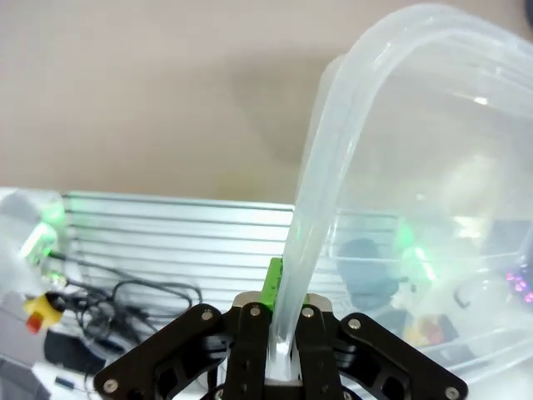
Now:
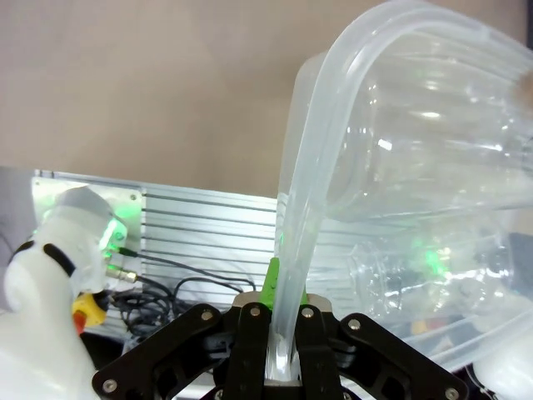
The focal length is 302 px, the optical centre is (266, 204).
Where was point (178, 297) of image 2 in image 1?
[118, 300]
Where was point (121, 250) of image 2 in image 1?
[50, 254]
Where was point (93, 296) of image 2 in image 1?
[47, 297]
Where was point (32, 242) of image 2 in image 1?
out of view
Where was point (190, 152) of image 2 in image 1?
[47, 152]
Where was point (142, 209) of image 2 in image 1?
[66, 210]
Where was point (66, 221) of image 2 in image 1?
out of view
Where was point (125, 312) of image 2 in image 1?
[79, 313]
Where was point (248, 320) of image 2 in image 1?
on the gripper
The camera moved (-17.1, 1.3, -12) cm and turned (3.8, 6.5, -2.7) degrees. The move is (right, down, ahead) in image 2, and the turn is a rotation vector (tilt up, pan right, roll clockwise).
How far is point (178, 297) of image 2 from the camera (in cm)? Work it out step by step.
In image 1: (118, 300)
Lens distortion: too large to triangulate
Depth ≈ 61.3 cm
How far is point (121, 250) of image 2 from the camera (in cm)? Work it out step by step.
In image 1: (50, 254)
Lens distortion: too large to triangulate
Depth ≈ 50.8 cm
